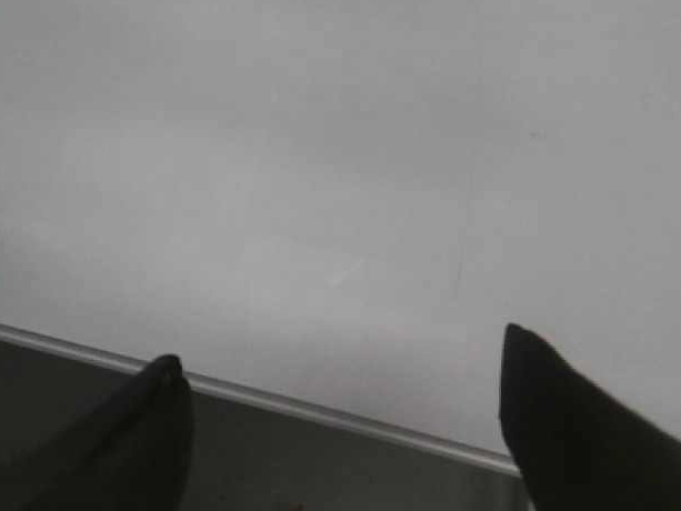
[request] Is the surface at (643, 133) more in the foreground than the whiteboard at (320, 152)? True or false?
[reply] True.
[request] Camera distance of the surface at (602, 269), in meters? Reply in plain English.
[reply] Estimated at 0.316 meters.
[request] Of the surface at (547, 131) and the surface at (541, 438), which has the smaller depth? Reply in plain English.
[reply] The surface at (541, 438) is nearer the lens.
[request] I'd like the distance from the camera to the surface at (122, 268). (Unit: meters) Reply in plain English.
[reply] Somewhere near 0.399 meters.
